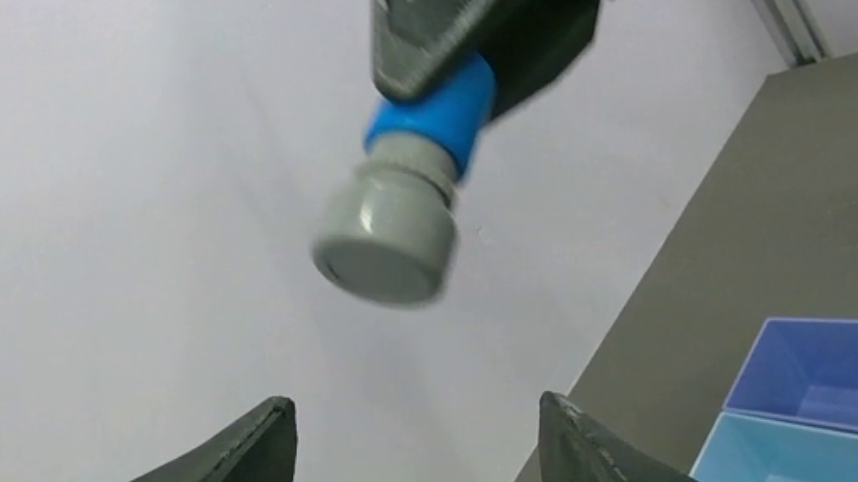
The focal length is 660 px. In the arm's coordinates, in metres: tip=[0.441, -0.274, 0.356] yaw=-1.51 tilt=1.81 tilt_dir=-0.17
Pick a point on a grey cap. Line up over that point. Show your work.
Grey cap: at (388, 233)
Spot straight below the gripper: below the picture
Offset right in the picture ≈ 0.021 m
Offset up in the picture ≈ 0.014 m
Picture right, in the arm's axes = (cos(yaw), sin(yaw)) = (cos(-1.51), sin(-1.51)) = (0.061, -0.998)
Picture up, in the arm's axes = (-sin(yaw), cos(yaw)) = (0.998, 0.061)
Move = offset right * picture right + offset up * picture up = 0.021 * (0.061, -0.998) + 0.014 * (0.998, 0.061) = (0.015, -0.020) m
Goal = tip + move = (0.441, -0.274) + (0.015, -0.020) = (0.456, -0.294) m
Length of the move = sqrt(0.015^2 + (-0.020)^2) = 0.025 m
Already lined up (within 0.02 m)? 0.025 >= 0.02, so no
